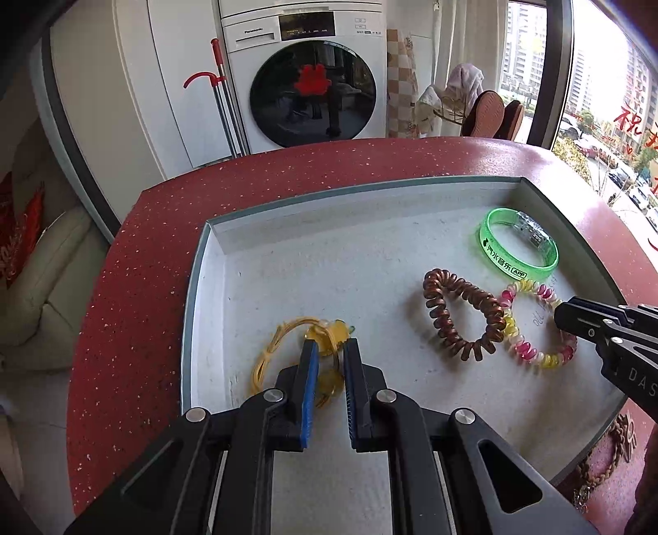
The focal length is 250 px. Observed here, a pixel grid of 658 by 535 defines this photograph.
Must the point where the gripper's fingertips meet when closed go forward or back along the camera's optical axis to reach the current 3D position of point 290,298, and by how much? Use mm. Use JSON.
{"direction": "forward", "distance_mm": 28}

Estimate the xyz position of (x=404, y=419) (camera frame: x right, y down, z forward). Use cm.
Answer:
(2.0, 3.9, 6.2)

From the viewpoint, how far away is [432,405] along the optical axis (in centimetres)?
11.1

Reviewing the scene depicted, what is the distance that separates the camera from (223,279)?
170 mm

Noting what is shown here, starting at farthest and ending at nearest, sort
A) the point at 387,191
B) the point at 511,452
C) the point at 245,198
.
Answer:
the point at 245,198 > the point at 387,191 > the point at 511,452

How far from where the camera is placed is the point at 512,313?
12.9cm

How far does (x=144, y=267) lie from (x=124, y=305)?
44mm

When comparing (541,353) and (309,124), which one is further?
(309,124)

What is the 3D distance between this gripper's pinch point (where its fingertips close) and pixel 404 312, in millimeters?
48

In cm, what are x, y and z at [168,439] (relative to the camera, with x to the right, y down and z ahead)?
(-4.4, 4.3, 4.8)

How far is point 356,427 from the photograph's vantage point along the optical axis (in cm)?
6.4

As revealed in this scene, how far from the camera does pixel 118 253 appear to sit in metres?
0.214

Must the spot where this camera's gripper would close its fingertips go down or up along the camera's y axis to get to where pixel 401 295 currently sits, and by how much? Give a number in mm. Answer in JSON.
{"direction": "up", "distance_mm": 26}

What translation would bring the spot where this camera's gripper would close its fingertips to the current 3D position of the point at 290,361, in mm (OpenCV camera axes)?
(-22, 9, 2)

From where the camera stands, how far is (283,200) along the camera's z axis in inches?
6.66

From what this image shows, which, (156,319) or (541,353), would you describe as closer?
(541,353)

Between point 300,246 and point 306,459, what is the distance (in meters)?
0.139

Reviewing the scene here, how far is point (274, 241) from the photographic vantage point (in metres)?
0.186

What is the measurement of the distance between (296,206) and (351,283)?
0.217 ft

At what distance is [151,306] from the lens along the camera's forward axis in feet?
0.550

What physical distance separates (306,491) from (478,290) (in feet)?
0.466

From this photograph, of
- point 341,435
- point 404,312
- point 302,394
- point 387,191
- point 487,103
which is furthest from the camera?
point 487,103

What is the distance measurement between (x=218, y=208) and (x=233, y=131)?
62.7cm

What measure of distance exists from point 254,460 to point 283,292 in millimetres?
120

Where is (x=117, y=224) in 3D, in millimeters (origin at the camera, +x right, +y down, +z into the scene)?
(-794, -211, 674)

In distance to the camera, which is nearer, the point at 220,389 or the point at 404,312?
the point at 220,389

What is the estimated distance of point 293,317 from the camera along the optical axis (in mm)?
150
